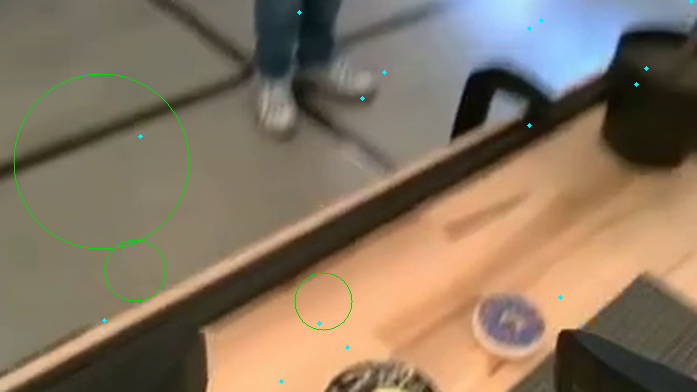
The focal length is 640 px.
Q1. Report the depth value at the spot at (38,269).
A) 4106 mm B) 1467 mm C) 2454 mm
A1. B) 1467 mm

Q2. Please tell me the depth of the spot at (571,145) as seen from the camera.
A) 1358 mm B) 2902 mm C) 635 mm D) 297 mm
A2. C) 635 mm

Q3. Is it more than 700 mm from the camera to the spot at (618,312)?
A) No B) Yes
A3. A) No

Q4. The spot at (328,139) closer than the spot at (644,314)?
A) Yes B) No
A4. B) No

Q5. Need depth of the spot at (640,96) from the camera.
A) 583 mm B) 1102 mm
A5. A) 583 mm

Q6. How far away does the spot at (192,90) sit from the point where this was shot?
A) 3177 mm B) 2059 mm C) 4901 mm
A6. B) 2059 mm

